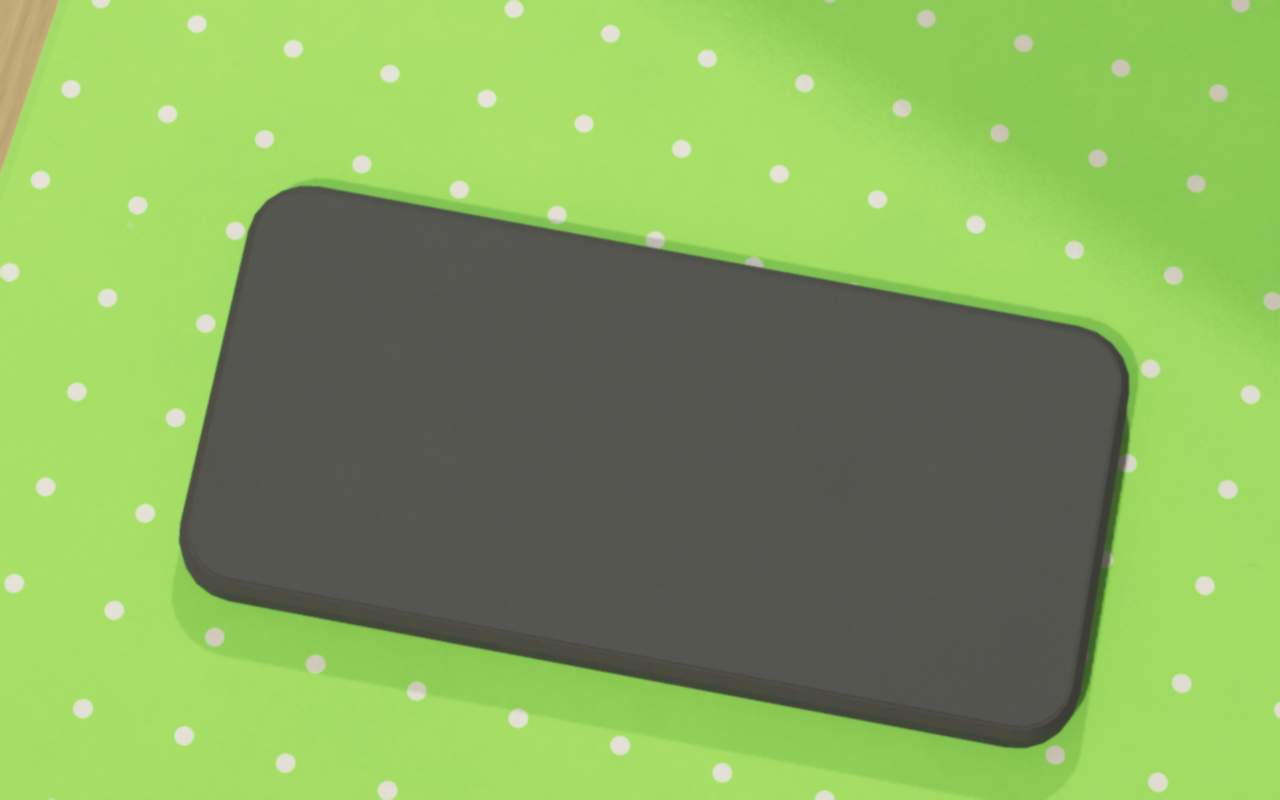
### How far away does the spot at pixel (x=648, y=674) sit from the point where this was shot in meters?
0.687 m.

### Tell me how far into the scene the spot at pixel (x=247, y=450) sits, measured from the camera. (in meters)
0.694 m.

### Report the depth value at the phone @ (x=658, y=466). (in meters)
0.694 m.

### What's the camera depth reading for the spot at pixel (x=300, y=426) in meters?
0.696 m.

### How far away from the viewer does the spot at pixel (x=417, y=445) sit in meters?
0.695 m.

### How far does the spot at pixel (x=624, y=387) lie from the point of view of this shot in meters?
0.698 m.

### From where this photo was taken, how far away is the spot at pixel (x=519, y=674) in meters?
0.692 m.

